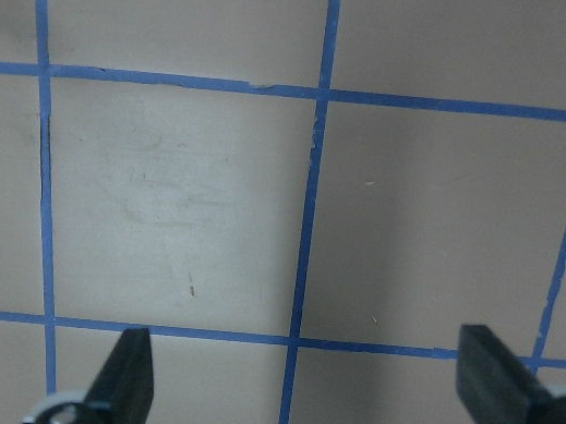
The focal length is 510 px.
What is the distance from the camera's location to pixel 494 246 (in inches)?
18.80

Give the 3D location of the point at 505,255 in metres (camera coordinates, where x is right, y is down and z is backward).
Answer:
(0.206, 0.041, -0.480)

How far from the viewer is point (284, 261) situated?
18.82 inches

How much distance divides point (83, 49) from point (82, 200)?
0.431 ft

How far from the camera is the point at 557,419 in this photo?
0.098m

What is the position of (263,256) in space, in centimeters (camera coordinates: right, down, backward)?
(-1.8, 4.2, -47.7)

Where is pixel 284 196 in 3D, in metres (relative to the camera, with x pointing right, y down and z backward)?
(0.001, -0.014, -0.461)

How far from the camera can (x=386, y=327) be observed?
49.8 cm

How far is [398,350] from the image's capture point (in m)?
0.505

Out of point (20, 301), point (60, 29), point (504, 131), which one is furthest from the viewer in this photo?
point (20, 301)

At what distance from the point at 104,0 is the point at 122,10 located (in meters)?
0.017

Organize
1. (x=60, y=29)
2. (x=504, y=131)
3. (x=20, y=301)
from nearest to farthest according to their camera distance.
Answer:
(x=60, y=29)
(x=504, y=131)
(x=20, y=301)

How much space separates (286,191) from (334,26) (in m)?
0.145

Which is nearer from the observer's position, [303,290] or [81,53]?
[81,53]

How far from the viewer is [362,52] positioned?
429 mm

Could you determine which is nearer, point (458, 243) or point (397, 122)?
point (397, 122)

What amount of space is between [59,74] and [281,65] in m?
0.190

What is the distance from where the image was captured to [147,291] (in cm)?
48.4

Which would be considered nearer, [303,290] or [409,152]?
[409,152]

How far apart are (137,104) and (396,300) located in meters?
0.298

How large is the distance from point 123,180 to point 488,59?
33.1 centimetres

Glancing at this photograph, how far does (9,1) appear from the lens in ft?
1.355

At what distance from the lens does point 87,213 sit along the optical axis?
18.20 inches
